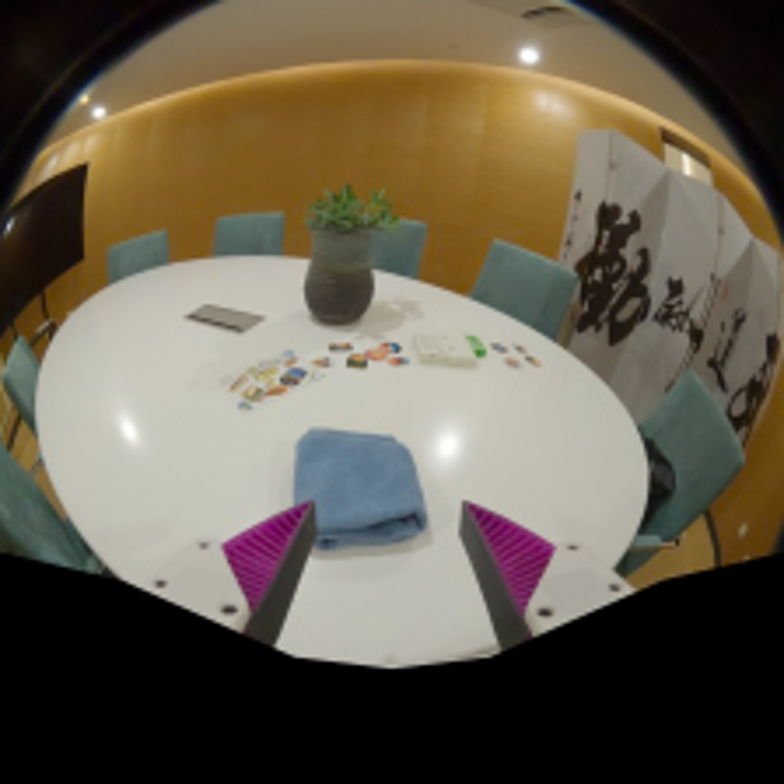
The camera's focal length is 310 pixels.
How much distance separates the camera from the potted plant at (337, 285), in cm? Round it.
76 cm.
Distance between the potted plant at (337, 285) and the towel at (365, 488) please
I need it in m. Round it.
0.56 m.
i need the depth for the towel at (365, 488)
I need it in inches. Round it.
15 in.
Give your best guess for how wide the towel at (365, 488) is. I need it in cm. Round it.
17 cm.
